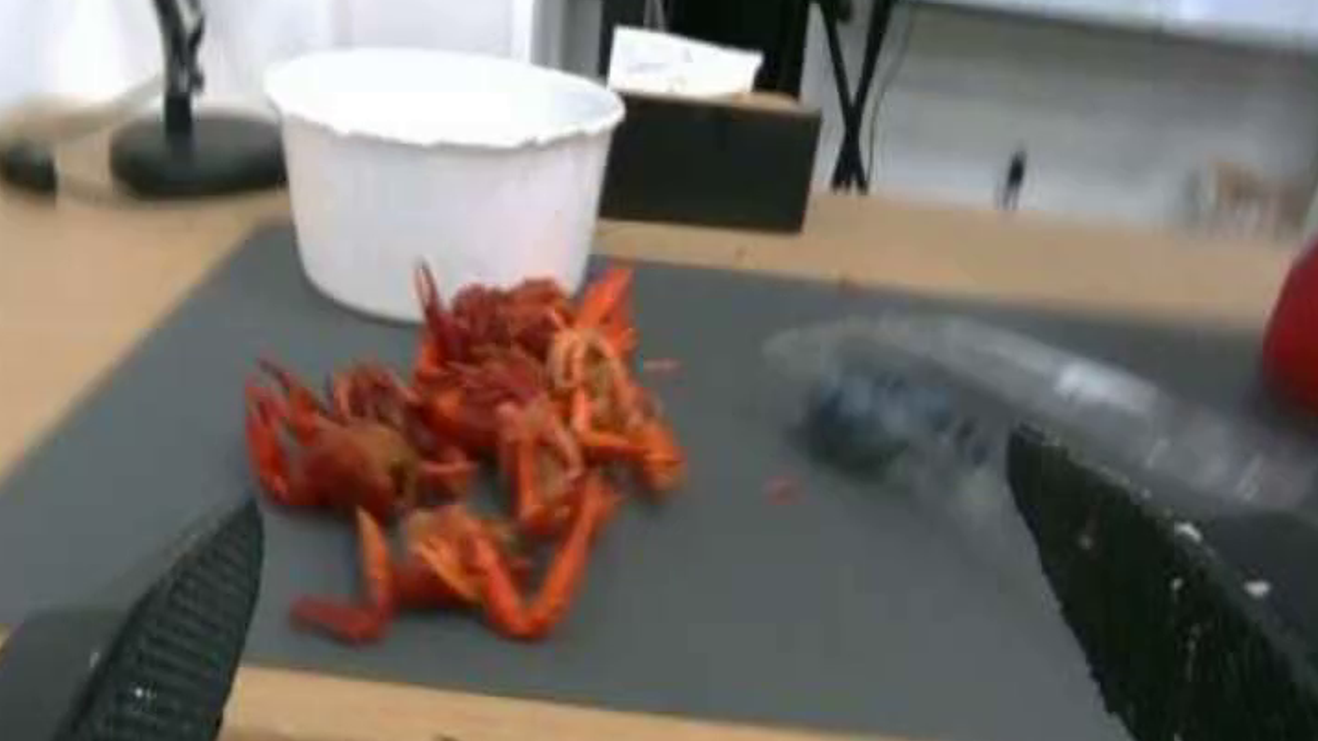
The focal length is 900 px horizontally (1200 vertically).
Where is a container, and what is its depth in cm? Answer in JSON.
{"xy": [454, 159], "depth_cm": 48.6}
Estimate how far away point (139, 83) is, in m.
0.90
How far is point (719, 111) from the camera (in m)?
0.71
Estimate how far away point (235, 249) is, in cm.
62.1
